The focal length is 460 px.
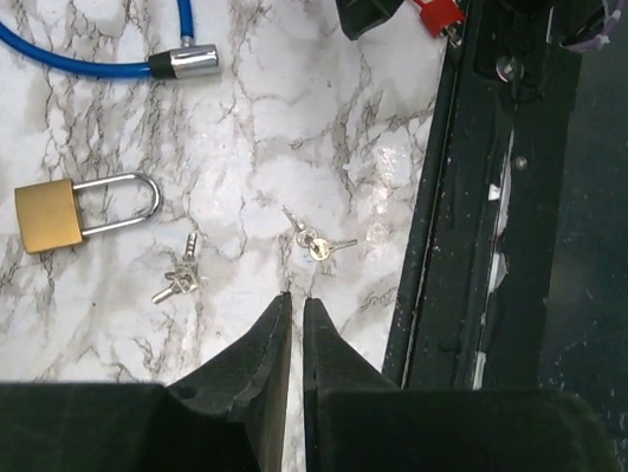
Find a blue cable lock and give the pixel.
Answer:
[97,69]

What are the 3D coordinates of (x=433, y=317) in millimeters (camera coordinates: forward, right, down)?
(431, 112, 77)

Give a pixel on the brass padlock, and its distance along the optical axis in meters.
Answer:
(47,213), 0.384 meters

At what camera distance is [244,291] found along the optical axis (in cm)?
41.0

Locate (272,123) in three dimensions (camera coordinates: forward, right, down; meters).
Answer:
(0.438, -0.039, -0.105)

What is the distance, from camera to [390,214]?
439 millimetres

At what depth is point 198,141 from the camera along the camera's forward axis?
0.425 metres

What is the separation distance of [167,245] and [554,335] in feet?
1.226

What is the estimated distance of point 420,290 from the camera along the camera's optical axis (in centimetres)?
43.5

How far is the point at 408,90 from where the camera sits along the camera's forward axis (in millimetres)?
462

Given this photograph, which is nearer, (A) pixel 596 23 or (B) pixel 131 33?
(B) pixel 131 33

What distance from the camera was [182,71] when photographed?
416 millimetres

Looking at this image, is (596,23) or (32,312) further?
(596,23)

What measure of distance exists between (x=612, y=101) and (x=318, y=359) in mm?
535

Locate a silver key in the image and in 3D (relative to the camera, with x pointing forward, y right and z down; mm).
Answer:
[181, 276], at (403, -115, 35)

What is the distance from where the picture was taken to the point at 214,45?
16.37 inches

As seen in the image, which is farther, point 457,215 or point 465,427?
point 457,215

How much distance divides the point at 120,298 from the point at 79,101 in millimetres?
181

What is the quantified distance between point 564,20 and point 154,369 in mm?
542

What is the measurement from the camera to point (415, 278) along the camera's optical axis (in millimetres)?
435
